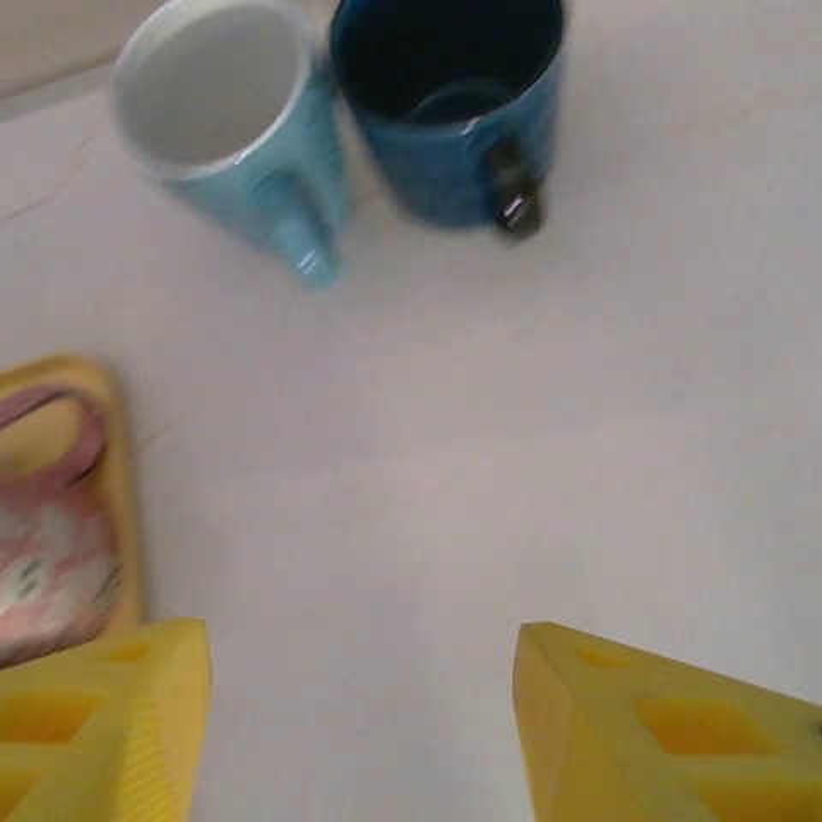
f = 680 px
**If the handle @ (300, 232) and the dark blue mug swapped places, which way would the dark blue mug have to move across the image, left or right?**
left

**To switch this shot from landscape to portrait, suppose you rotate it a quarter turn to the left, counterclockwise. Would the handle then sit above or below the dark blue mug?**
below

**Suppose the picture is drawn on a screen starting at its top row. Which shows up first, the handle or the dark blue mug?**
the dark blue mug

